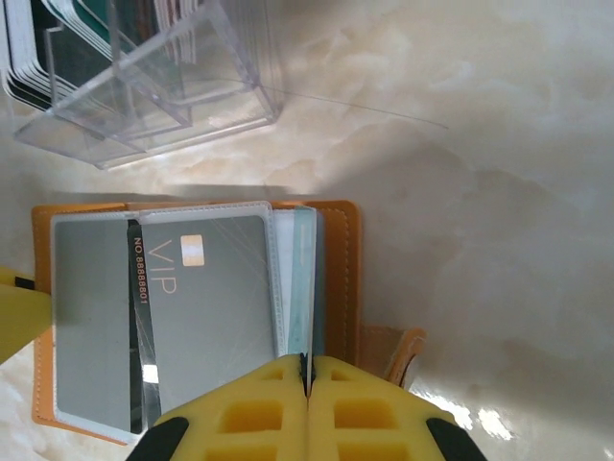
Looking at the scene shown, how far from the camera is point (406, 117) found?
0.386 feet

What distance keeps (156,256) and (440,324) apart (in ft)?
0.339

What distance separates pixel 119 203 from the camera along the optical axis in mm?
165

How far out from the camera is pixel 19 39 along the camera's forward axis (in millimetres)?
104

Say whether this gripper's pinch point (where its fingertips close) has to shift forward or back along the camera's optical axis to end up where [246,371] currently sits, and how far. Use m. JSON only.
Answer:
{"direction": "forward", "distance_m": 0.037}

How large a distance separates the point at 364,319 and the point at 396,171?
0.050m

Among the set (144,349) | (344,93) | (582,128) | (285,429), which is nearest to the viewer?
(285,429)

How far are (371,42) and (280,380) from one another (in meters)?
0.105

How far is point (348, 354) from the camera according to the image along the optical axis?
0.125 metres

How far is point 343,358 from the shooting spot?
0.125m

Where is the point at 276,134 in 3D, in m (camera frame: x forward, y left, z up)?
(0.136, 0.011, 0.036)

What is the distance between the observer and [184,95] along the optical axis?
15.2 cm

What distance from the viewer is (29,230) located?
19.8 cm

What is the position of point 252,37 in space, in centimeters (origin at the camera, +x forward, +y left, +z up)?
(13.8, 2.0, 7.2)

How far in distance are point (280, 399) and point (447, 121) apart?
0.090 meters

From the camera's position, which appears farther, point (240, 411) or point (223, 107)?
point (223, 107)

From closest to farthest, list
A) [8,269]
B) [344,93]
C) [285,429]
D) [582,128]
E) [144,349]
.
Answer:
[285,429] < [582,128] < [344,93] < [144,349] < [8,269]

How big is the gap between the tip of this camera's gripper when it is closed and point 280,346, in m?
0.033

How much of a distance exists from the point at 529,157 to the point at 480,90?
0.024 meters

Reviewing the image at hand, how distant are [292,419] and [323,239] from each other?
68 mm

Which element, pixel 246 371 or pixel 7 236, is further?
pixel 7 236

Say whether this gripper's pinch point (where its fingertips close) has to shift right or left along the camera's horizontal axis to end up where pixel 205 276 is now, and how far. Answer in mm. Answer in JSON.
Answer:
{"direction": "left", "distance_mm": 37}

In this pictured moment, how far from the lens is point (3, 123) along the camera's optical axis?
0.202 meters

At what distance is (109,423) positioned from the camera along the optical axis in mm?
155

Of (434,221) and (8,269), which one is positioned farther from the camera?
(8,269)

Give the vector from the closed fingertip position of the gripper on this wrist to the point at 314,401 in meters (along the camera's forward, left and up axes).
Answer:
(-0.024, -0.001, 0.005)

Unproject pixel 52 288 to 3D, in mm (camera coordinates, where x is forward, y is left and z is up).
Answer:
(170, 116, -25)
